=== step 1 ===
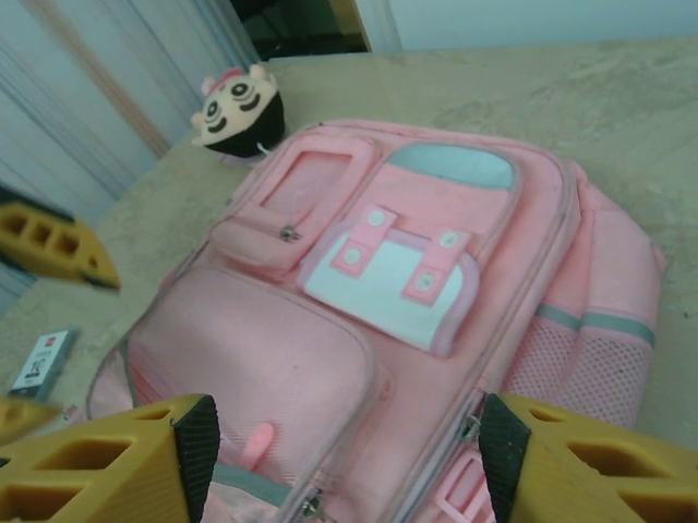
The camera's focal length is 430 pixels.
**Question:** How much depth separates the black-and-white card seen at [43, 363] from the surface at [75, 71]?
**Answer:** 0.172 meters

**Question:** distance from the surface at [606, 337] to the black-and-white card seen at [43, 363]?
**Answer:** 0.545 meters

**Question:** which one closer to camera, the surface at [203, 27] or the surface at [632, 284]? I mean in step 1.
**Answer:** the surface at [632, 284]

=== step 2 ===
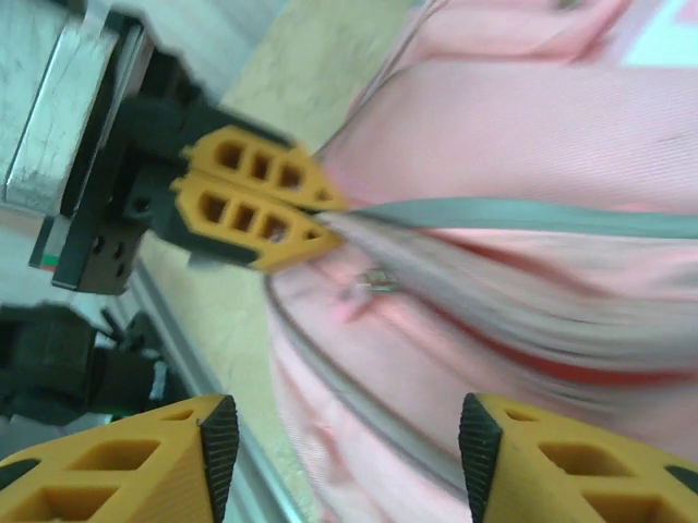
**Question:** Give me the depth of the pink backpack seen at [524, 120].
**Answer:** 0.202 meters

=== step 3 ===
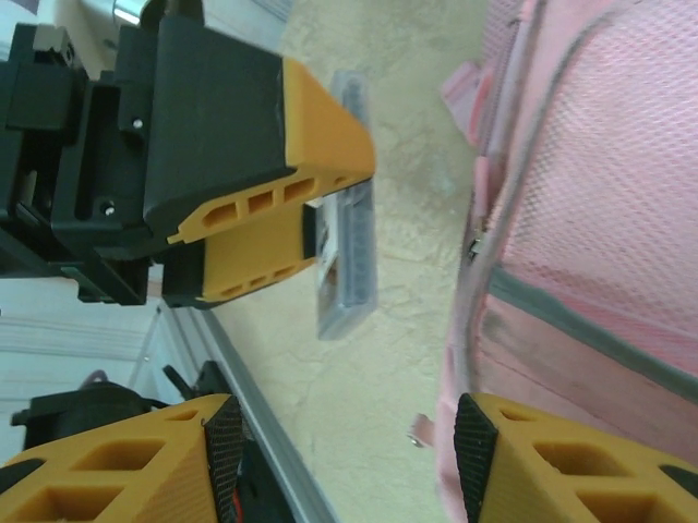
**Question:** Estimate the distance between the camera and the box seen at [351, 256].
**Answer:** 0.122 meters

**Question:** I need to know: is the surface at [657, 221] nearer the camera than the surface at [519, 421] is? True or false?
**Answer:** false

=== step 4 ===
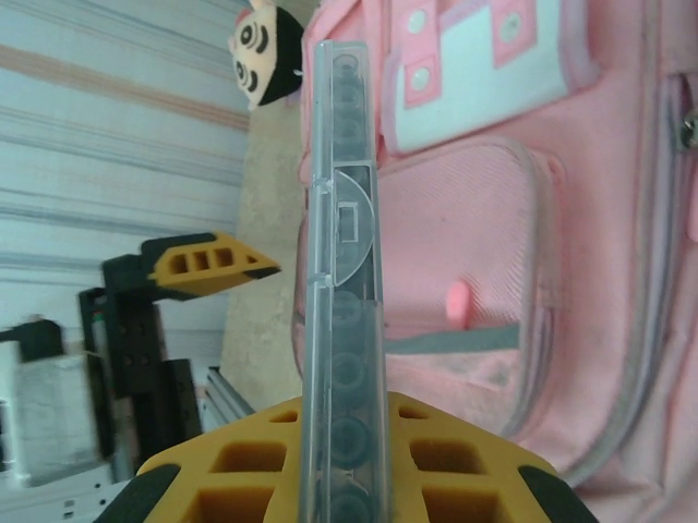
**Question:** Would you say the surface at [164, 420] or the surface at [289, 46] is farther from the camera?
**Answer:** the surface at [289, 46]

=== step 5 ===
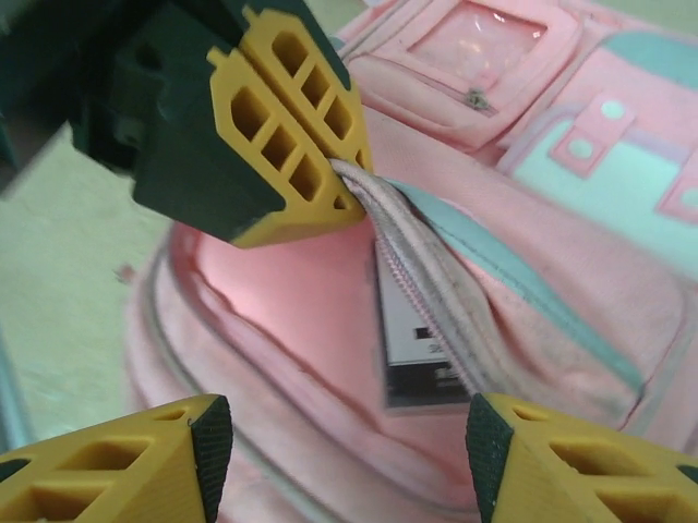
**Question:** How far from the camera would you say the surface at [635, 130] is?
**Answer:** 0.239 meters

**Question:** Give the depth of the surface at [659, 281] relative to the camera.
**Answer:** 0.186 meters

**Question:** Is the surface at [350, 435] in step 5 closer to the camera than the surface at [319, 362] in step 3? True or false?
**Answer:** true

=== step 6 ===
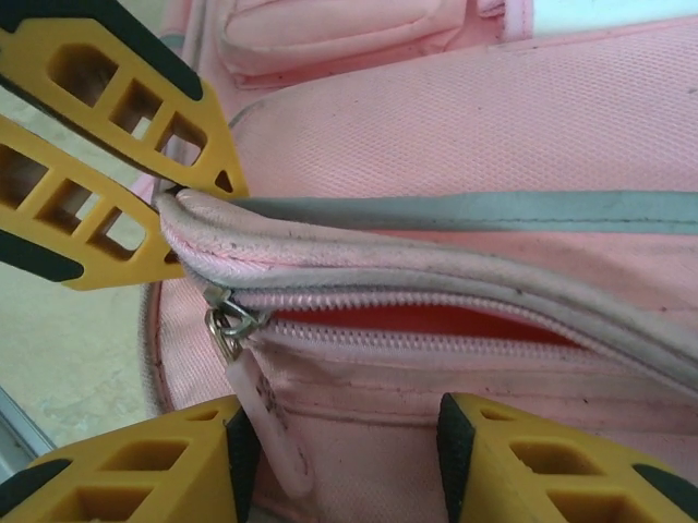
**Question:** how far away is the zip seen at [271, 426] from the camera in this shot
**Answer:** 0.083 meters

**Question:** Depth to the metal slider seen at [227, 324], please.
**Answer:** 0.092 meters

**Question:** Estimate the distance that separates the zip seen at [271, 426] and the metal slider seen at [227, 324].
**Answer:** 0.024 meters

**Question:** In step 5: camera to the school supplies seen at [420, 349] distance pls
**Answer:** 0.180 meters

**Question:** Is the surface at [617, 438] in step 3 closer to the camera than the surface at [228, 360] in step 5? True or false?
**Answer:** true

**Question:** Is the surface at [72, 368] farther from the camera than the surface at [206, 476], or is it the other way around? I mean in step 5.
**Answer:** the surface at [72, 368]

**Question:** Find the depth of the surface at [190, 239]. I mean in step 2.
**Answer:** 0.137 meters

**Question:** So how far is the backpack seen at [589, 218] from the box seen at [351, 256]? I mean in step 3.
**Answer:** 0.066 meters

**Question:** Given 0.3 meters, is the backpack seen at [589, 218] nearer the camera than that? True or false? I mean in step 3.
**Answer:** true

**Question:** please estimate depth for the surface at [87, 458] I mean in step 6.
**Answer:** 0.064 meters

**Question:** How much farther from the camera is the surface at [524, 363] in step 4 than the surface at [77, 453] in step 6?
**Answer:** 0.107 meters

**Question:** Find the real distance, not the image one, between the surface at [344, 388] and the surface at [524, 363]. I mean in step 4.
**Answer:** 0.134 meters

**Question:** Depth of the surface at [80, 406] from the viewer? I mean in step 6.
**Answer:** 0.249 meters

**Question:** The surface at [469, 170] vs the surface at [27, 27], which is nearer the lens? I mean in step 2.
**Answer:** the surface at [27, 27]

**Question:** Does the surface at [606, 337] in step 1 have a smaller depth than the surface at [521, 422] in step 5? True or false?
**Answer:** false

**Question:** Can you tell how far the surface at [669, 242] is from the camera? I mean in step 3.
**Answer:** 0.099 meters

